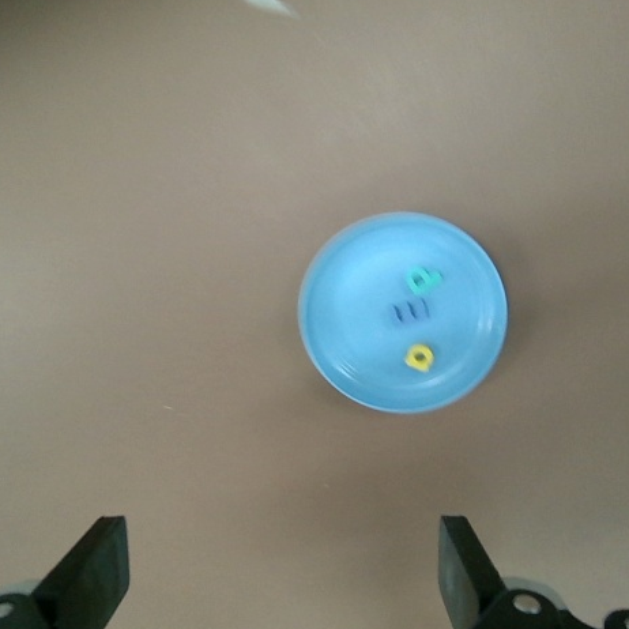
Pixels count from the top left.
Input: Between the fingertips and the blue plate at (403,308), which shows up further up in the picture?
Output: the blue plate at (403,308)
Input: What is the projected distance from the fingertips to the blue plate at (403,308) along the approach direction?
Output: 36.3 cm
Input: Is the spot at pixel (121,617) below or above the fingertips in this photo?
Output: below
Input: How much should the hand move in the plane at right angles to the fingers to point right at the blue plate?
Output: 9.3 cm to the right, then 5.1 cm up
